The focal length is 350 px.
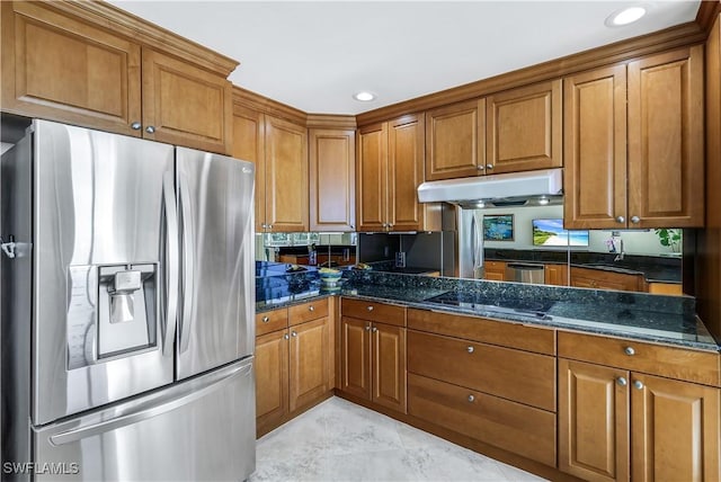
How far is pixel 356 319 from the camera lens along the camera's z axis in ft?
8.97

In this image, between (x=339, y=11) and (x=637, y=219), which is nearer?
(x=339, y=11)

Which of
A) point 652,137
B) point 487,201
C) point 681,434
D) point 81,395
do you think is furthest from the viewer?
point 487,201

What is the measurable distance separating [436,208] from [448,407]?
1.42 metres

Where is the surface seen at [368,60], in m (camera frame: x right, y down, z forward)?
(0.05, -1.06, 2.05)

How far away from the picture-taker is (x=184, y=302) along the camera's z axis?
161 cm

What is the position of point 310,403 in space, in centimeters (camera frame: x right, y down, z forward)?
(-39, 125, 271)

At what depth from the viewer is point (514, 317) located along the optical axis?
202cm

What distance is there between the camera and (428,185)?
261 centimetres

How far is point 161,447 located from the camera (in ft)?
4.95

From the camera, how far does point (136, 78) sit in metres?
1.66

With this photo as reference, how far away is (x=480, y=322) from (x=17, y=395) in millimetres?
2161

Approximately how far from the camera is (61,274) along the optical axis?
1.26m

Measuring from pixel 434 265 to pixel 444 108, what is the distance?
1.23m

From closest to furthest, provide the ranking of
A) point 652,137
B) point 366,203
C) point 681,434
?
1. point 681,434
2. point 652,137
3. point 366,203

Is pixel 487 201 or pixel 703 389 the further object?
pixel 487 201

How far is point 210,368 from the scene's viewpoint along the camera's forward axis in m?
1.73

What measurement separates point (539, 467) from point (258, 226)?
2.32 metres

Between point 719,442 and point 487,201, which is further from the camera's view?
point 487,201

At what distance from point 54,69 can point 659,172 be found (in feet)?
9.41

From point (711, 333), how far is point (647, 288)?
50 centimetres

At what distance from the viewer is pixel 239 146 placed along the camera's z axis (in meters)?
2.48

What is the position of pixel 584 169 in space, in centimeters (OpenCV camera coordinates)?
(131, -42, 207)
